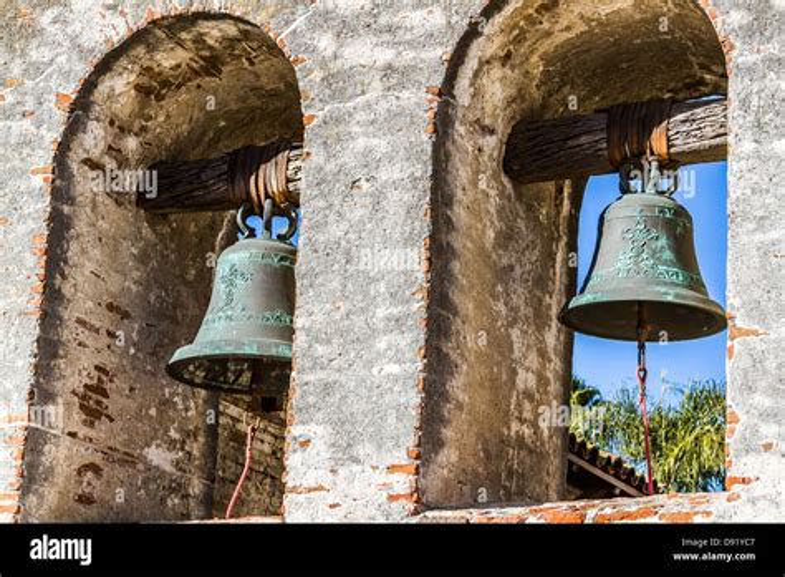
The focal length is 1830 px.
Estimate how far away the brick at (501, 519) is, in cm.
539.1
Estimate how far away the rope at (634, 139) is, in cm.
610.9
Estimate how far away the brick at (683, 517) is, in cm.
508.2
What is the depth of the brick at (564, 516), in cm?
530.1
